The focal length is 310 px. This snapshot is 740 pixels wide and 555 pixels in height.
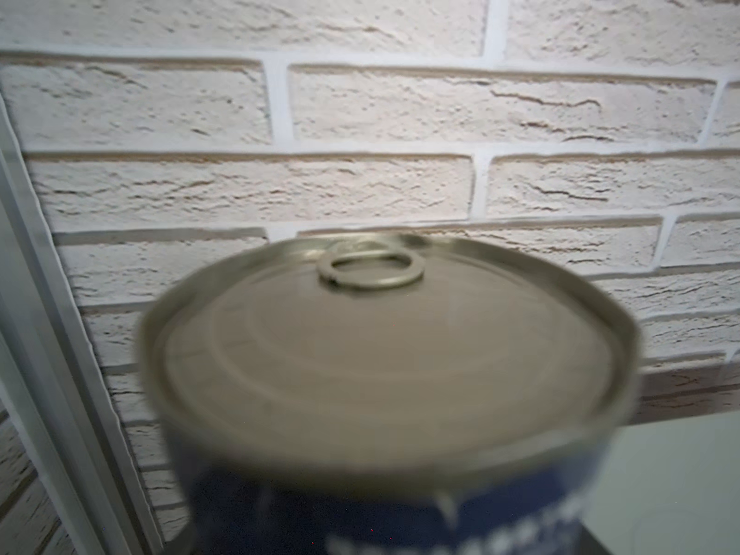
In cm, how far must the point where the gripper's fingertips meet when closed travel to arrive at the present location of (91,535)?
30.0

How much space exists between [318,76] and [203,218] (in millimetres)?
115

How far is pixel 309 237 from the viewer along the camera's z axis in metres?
0.229

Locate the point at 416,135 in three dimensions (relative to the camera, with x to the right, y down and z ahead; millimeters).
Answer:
(33, -90, 217)

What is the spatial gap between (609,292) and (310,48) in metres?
0.306

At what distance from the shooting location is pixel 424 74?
0.672 feet

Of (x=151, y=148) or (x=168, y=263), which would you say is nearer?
(x=151, y=148)

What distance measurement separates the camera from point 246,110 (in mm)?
201

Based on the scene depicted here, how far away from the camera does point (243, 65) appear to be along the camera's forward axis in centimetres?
19.3

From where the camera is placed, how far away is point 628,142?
23.4 cm

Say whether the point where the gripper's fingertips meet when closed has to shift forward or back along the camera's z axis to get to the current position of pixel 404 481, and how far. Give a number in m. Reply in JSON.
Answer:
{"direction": "back", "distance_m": 0.045}

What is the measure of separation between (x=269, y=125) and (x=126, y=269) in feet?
0.446

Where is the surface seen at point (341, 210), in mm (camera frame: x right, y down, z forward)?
(-20, -44, 227)

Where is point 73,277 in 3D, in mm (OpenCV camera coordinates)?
(-200, 0, 220)

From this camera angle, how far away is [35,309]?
199 mm

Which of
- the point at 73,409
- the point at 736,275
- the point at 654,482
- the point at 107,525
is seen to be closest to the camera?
the point at 654,482

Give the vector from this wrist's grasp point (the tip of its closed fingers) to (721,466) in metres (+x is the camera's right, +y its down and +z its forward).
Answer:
(0.165, 0.029, 0.047)

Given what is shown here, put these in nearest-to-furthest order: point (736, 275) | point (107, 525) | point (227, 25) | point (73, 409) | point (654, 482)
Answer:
1. point (654, 482)
2. point (227, 25)
3. point (73, 409)
4. point (107, 525)
5. point (736, 275)

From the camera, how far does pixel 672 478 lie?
0.134 m

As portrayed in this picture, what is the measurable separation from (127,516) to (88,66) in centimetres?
30.8

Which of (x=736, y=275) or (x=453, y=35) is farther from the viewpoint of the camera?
(x=736, y=275)

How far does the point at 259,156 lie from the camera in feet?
0.689

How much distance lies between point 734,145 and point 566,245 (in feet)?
0.490

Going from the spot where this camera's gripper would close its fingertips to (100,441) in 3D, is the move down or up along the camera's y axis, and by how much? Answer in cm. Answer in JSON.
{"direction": "down", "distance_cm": 6.1}

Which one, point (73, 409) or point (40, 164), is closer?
point (40, 164)

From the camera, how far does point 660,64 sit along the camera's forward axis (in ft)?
0.715

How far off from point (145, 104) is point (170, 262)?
91 mm
